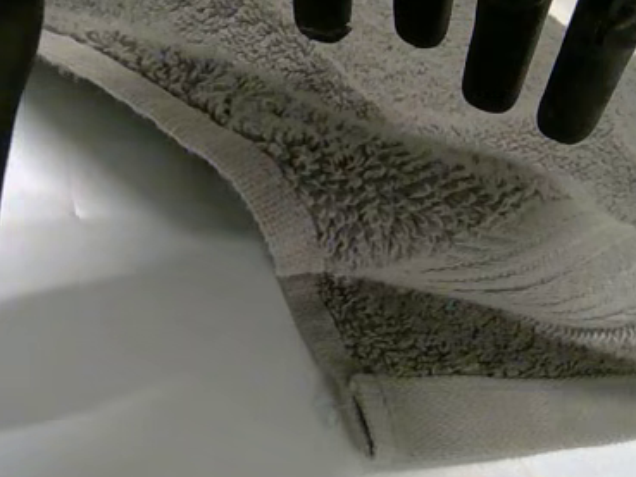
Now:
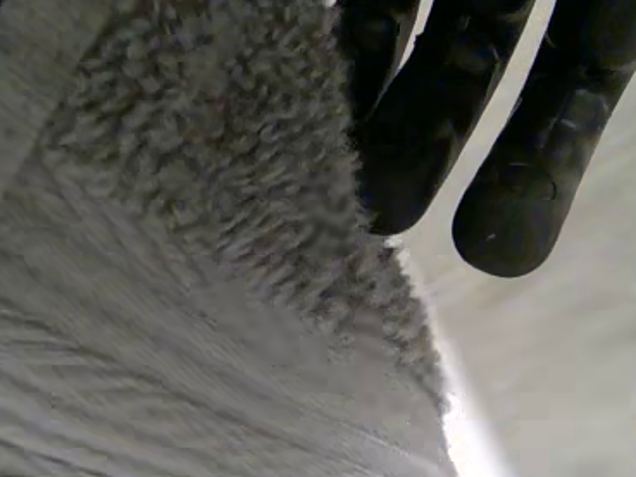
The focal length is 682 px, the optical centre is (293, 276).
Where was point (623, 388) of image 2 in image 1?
out of view
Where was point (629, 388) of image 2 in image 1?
out of view
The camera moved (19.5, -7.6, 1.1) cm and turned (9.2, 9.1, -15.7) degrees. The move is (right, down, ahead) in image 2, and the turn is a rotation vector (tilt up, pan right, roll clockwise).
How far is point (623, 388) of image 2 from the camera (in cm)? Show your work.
Same point in image 1: out of view, so can't triangulate
Depth ≈ 51.7 cm
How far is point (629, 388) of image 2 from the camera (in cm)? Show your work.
Same point in image 1: out of view, so can't triangulate
Depth ≈ 51.4 cm
